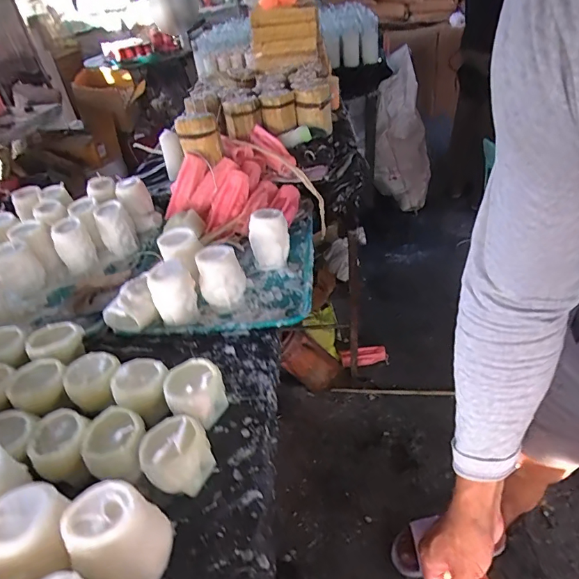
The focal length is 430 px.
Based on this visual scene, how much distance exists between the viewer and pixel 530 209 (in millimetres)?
323

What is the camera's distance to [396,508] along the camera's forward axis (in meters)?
1.110

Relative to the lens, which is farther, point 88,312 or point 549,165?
point 88,312

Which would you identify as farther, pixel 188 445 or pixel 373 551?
pixel 373 551

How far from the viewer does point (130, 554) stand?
39.1 centimetres

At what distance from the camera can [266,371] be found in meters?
0.630

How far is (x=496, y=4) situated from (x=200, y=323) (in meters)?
1.913

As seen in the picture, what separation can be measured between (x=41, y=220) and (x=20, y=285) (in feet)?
0.430

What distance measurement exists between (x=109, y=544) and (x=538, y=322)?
44.8 centimetres

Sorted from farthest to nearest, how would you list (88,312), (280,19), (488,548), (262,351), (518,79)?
1. (280,19)
2. (88,312)
3. (262,351)
4. (488,548)
5. (518,79)

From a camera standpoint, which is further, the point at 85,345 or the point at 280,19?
the point at 280,19

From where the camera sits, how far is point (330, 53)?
1.962 meters

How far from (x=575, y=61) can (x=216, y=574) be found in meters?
0.508

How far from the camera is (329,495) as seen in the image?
115.4 cm

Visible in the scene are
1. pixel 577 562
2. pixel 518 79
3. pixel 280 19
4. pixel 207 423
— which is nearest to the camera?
pixel 518 79

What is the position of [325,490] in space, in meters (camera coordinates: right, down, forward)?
(0.097, 0.545, 1.165)

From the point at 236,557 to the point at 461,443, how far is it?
0.268 metres

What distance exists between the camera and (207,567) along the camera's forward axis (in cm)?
43.6

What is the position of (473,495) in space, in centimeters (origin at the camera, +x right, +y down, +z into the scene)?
(20.2, 22.6, 47.1)

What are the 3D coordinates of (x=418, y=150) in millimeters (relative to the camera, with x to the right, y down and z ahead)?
(672, -722, 2232)

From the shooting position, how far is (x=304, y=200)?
96.8 centimetres

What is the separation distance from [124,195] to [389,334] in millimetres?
1030

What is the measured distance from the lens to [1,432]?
513mm
